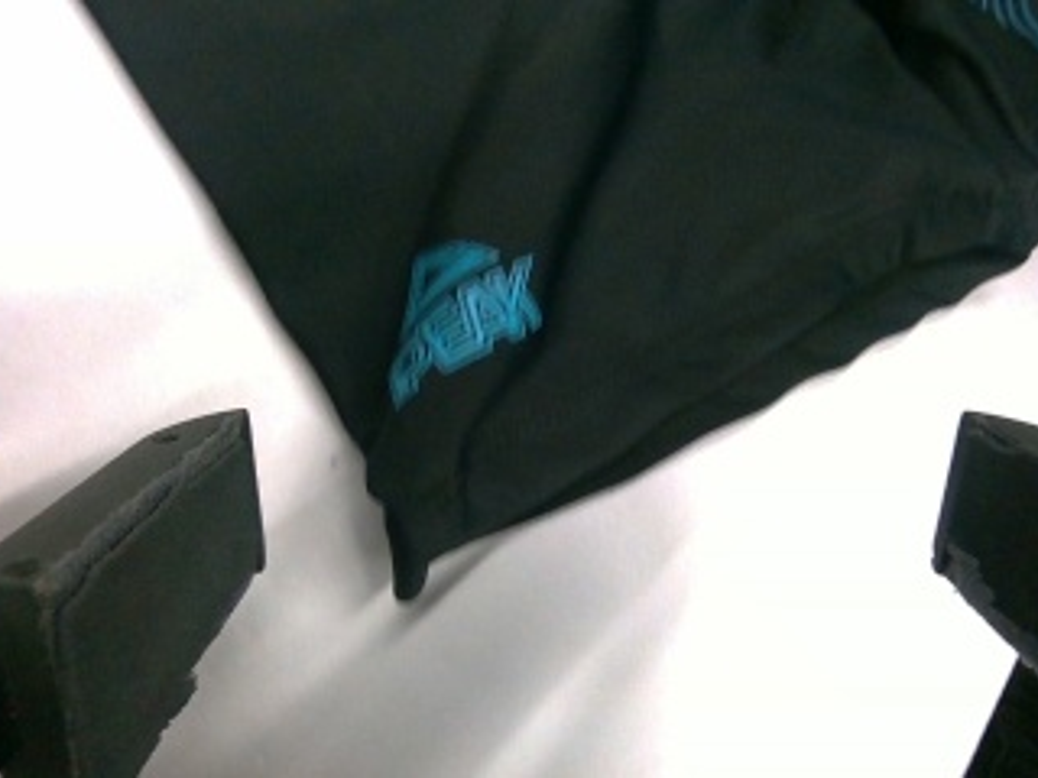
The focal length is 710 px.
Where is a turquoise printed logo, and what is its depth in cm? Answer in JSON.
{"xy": [465, 319], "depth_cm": 12.5}
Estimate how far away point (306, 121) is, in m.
0.141
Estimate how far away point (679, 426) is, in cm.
15.0
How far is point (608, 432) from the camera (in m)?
0.137
